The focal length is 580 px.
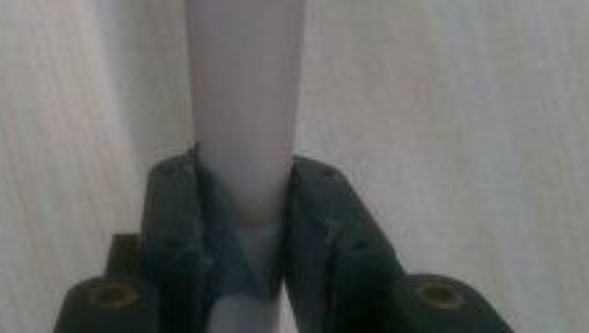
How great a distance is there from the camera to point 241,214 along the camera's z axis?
0.094 metres

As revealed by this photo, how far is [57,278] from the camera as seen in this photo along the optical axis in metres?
0.130

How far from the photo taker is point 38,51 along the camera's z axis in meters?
0.128

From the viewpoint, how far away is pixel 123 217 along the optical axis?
13.4 centimetres

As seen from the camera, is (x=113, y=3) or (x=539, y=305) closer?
(x=113, y=3)

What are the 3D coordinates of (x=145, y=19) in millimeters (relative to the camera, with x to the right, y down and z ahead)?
(-36, -35, 135)

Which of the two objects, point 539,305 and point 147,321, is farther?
point 539,305

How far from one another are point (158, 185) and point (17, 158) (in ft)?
0.189

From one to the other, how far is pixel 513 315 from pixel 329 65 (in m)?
0.080

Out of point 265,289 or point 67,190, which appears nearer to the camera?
point 265,289

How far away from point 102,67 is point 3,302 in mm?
60

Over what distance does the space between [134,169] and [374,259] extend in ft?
0.246

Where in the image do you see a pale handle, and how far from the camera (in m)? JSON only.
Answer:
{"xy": [249, 14], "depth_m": 0.076}

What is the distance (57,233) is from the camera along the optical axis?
0.130 metres

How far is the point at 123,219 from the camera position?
134 mm

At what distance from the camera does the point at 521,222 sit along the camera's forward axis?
161 millimetres

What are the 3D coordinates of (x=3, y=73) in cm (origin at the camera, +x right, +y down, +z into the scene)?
(-6.8, -2.2, 12.6)

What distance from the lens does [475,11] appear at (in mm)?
157
